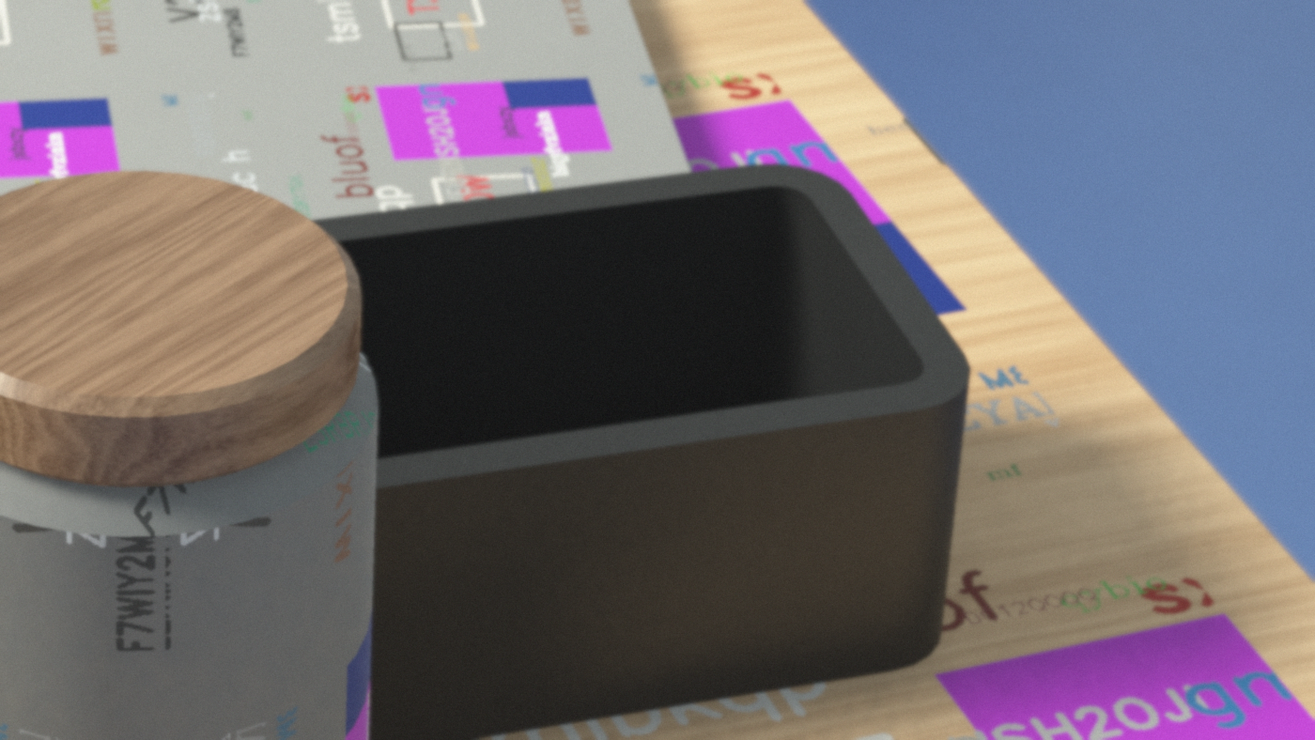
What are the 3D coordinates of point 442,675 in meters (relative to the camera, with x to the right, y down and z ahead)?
(-0.036, 0.051, 0.789)

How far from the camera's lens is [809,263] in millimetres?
853

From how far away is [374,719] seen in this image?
790mm

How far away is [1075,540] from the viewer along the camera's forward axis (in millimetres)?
858

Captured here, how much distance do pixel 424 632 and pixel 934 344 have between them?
102mm

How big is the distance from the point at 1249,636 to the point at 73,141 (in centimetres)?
25.8

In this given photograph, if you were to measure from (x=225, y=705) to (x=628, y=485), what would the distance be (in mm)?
122

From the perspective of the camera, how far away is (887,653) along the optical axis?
81.9 centimetres

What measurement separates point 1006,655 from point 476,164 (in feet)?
0.56

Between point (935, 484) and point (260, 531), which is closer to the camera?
point (260, 531)

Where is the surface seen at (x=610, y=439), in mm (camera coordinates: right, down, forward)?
(-8, 11, 779)

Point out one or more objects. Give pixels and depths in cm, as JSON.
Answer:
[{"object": "bin", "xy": [659, 507], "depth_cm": 78.5}]

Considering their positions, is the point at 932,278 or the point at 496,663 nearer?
the point at 496,663

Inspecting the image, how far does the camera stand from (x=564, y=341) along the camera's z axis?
854mm

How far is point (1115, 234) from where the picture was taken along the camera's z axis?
2.56m

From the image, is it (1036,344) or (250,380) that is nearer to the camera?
(250,380)

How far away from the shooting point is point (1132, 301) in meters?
2.50

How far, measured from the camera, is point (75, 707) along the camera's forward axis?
0.67 m
